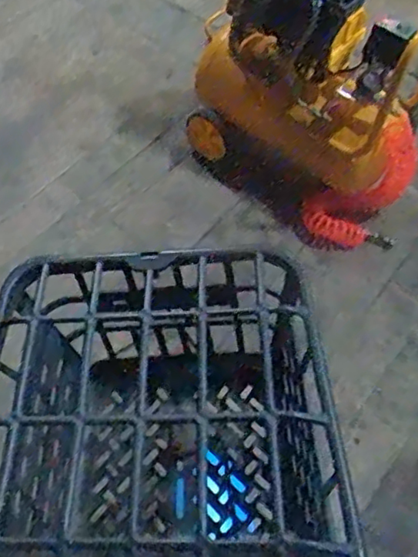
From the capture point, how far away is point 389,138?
1.200 meters

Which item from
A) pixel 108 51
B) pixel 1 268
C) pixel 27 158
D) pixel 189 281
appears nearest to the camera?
pixel 189 281

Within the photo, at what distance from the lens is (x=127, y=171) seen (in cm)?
140.1

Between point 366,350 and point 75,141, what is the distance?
807mm

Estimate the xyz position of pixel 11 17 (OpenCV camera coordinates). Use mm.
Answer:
(-539, -712, 1539)

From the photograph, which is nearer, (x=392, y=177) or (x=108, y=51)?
(x=392, y=177)

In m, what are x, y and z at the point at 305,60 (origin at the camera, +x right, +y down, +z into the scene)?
(0.201, -0.454, 1.220)

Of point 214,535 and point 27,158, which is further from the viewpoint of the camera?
point 27,158

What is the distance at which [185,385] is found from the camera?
64.5 cm

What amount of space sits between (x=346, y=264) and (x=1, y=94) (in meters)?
0.950

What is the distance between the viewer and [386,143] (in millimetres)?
1215

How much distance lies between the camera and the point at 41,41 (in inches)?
57.85

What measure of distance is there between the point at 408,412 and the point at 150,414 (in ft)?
2.401

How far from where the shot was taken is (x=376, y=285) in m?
1.379

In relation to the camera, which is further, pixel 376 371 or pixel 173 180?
pixel 173 180

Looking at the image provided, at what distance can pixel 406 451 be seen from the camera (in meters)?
1.176

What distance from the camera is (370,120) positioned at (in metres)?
1.230

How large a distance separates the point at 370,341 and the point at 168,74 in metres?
0.816

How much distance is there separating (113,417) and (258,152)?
0.923 metres

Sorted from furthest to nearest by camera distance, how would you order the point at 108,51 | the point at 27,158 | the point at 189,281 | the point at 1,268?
the point at 108,51 > the point at 27,158 > the point at 1,268 > the point at 189,281

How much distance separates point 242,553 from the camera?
601 millimetres

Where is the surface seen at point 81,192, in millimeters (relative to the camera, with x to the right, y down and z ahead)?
(-296, -199, 1356)

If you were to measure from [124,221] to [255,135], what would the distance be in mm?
378
